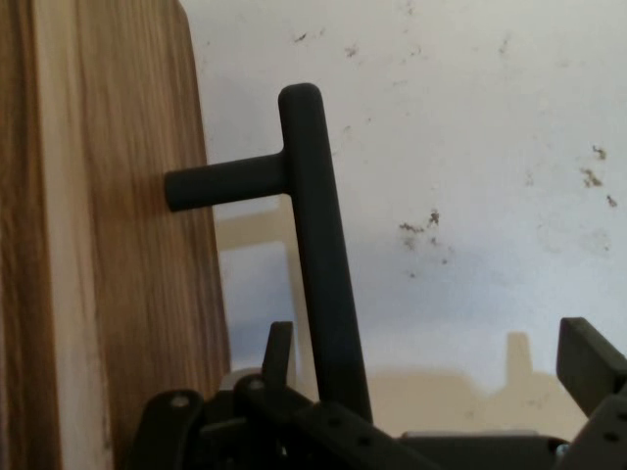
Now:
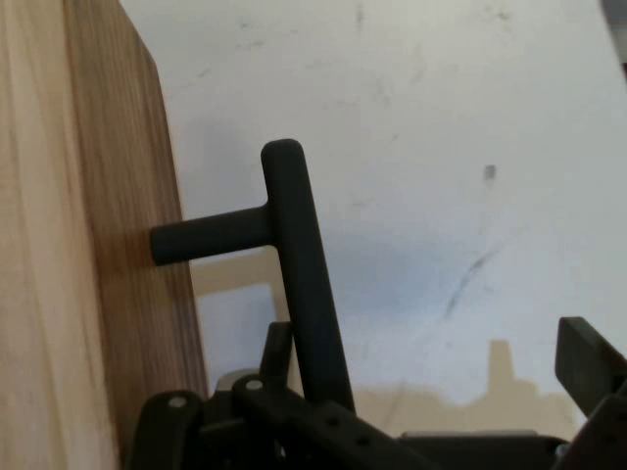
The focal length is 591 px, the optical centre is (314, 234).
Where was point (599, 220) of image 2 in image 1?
out of view
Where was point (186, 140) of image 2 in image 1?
out of view
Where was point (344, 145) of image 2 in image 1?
out of view
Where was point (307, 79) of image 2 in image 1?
out of view
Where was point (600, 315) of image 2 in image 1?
out of view
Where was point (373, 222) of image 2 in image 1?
out of view
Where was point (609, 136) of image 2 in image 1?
out of view
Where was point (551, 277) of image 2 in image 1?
out of view
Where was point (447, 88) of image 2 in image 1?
out of view
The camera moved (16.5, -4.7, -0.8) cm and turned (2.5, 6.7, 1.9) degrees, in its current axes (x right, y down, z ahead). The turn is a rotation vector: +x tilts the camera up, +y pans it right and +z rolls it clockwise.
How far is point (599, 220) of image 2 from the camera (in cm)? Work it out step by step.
Same point in image 1: out of view, so can't triangulate
Depth by eye ≈ 25.9 cm
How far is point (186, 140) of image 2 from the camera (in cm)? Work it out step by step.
Same point in image 1: out of view, so can't triangulate
Depth by eye ≈ 27.7 cm
